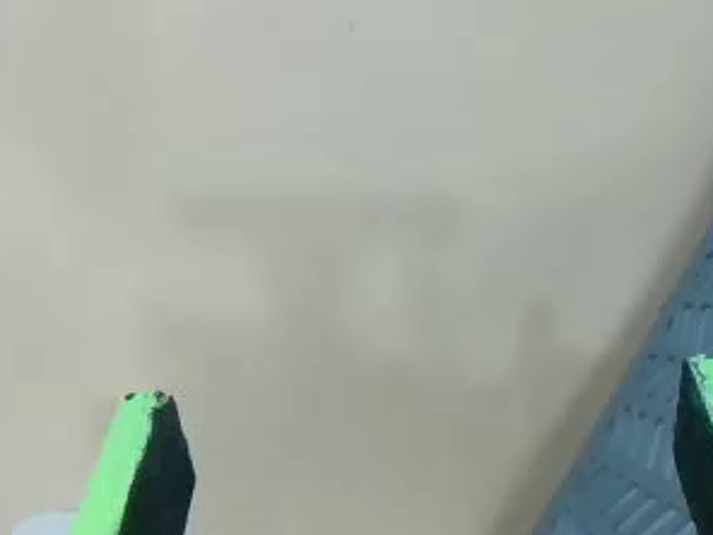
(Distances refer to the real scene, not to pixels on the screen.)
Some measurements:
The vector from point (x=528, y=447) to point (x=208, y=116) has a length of 13.5 cm.
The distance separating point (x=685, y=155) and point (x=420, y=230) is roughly 8.7 cm.
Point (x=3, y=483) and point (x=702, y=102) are 24.5 cm apart.
